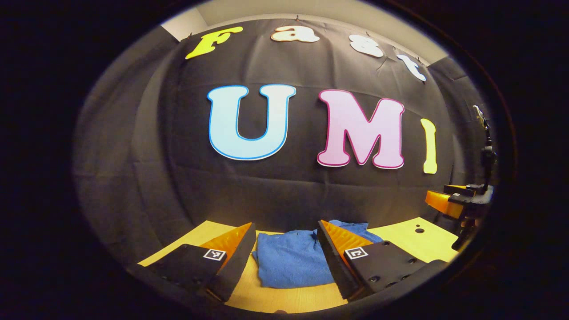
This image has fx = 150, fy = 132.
Report the point-to-point distance between the spot at (355, 114) and the folded blue garment at (289, 262).
A. 51 cm
B. 79 cm
A.
Does the spot at (403, 142) appear closer to the camera than the folded blue garment at (289, 262) in this picture?
A. Yes
B. No
B.
Depth of the spot at (362, 201) from the viewer?
A. 42 cm
B. 93 cm
A.
How far does the spot at (305, 118) sit from the spot at (362, 201)?
A. 58 cm
B. 37 cm
B.
Estimate the distance that separates the spot at (403, 142) and the spot at (337, 60).
A. 82 cm
B. 41 cm
B.
